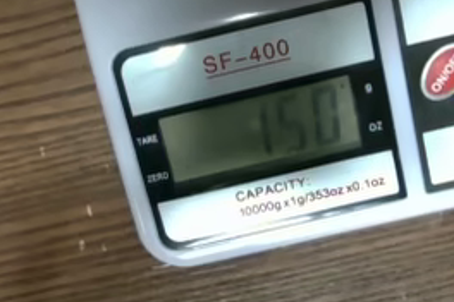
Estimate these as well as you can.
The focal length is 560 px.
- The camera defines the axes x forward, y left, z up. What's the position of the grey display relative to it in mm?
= (149, -16, 3)
